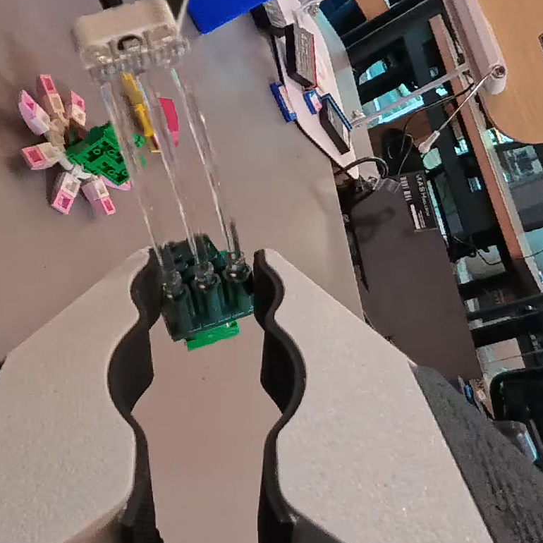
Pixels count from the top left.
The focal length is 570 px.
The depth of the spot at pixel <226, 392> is 29.4cm.
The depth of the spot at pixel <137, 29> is 12.0cm.
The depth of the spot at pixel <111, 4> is 24.3cm.
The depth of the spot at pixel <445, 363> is 60.3cm.
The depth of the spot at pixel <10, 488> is 6.9cm.
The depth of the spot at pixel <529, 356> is 388.9cm.
